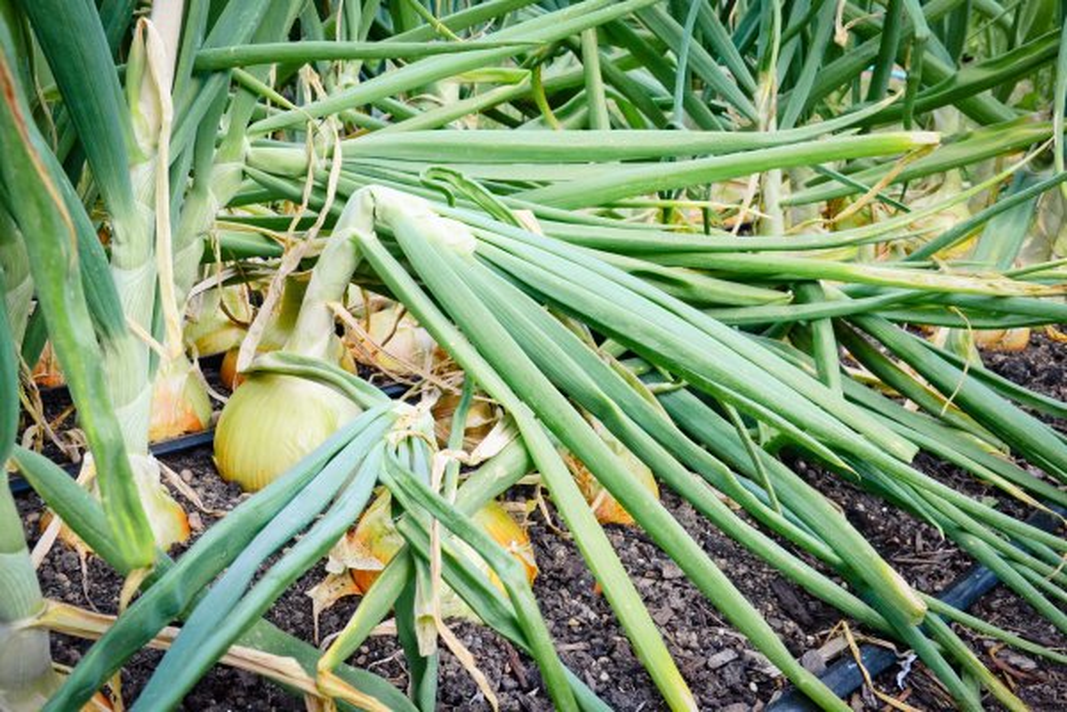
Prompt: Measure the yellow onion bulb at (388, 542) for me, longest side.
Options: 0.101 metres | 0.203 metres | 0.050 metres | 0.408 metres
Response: 0.101 metres

